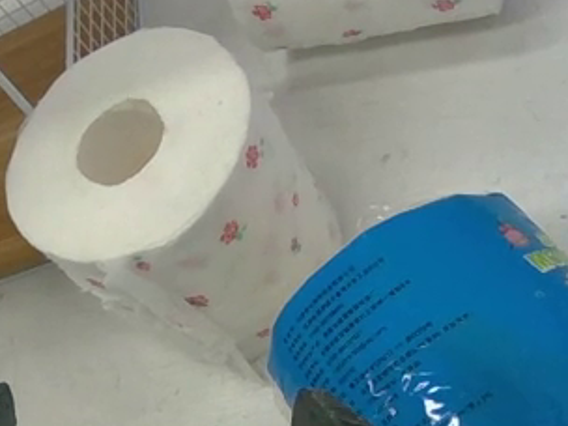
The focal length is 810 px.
Of the pair the point at <114, 103> and the point at <395, 316>, the one farther out is the point at <114, 103>.
By my estimate, the point at <156, 402> is 39.1 cm from the camera.
The estimated depth of the point at <215, 413> from the camera is 37.7 cm.
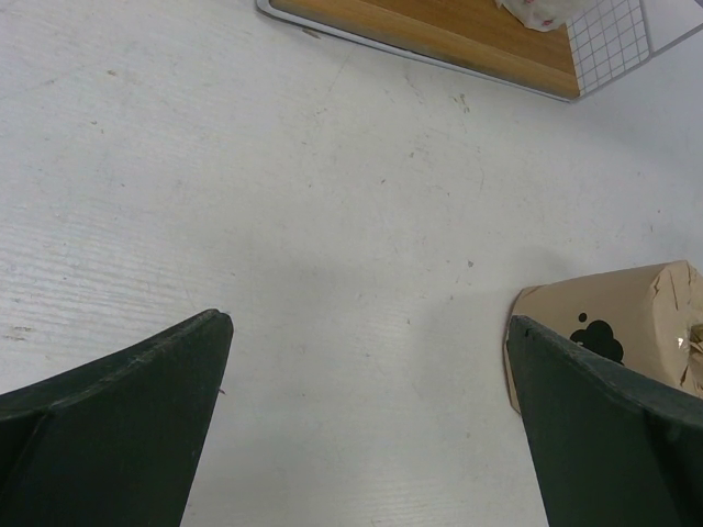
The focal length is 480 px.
Of the pair the point at <276, 283> and the point at <68, 228>, the one farther out is the point at <276, 283>.
By my estimate, the point at <99, 379> is 9.2 cm from the camera.
The estimated depth of the point at <646, 256> from the camera is 44.4 cm.
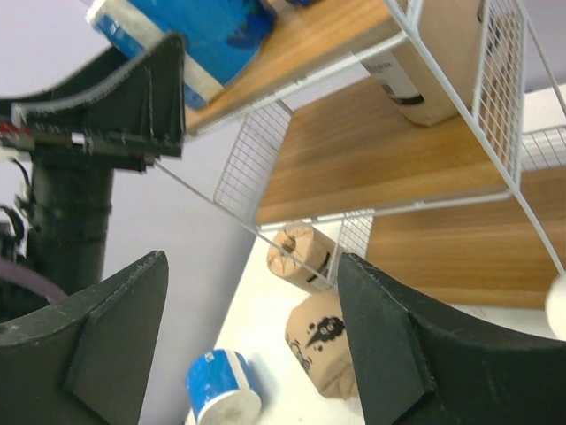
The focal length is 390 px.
Of the pair the point at <80, 259> and the point at <81, 295>, the one farther out is the point at <80, 259>.
By my estimate, the point at <401, 169> is 36.0 cm from the camera.
The estimated depth of the point at <195, 96> from the camera is 30.4 cm.
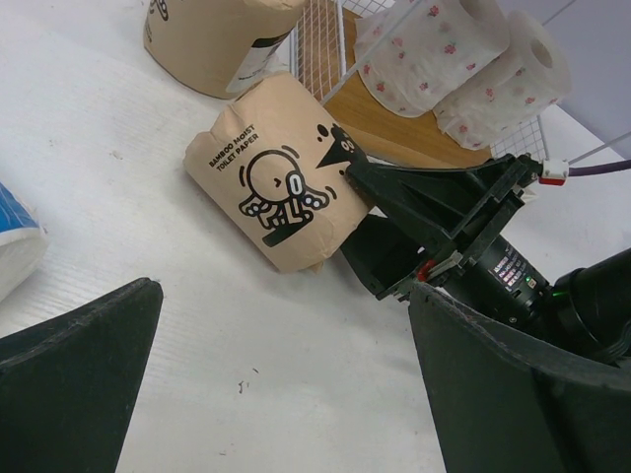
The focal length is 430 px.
Of the pair the point at <556, 324> and the point at <563, 63>, the one farther out is the point at <563, 63>.
By my estimate, the point at <126, 446> is 25.1 cm from the camera.
The estimated depth of the point at <18, 287> from the camera is 24.7 cm.
